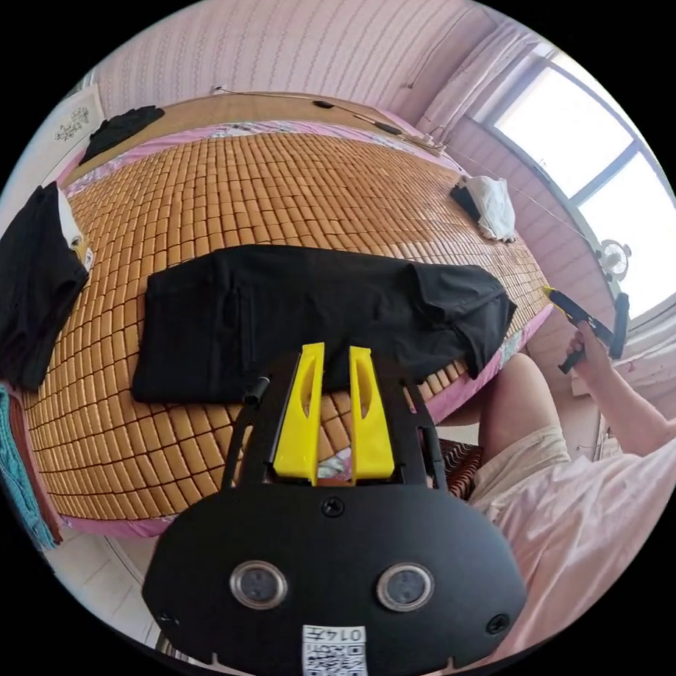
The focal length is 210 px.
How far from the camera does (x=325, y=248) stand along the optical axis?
0.277 metres

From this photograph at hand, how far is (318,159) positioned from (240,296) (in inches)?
16.41

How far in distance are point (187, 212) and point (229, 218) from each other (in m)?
0.078

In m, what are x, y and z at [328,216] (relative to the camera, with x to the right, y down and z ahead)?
(-0.016, -0.207, 0.321)

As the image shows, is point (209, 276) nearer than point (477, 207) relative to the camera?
Yes

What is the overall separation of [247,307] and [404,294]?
8.47 inches

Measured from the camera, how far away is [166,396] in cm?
16.1

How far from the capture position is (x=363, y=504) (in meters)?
0.045

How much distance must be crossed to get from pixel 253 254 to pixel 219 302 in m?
0.077

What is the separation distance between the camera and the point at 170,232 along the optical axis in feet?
0.731

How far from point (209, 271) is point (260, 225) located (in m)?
0.113

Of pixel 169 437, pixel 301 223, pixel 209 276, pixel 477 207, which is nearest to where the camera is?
pixel 169 437

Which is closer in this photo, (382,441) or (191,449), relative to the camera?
(382,441)

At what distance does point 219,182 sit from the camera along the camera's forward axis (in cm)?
28.0

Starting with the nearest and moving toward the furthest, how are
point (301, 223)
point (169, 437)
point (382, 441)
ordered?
point (382, 441)
point (169, 437)
point (301, 223)

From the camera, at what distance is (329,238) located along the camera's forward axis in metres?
0.301

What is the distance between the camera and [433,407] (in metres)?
0.266

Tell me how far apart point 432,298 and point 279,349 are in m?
0.236

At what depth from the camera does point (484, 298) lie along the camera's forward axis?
12.62 inches

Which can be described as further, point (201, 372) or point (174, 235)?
point (174, 235)

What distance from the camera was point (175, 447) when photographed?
0.152 metres

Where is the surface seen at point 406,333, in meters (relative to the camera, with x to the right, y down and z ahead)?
(0.093, -0.006, 0.273)

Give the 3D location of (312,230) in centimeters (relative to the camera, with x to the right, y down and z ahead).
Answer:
(-3.9, -16.7, 29.7)
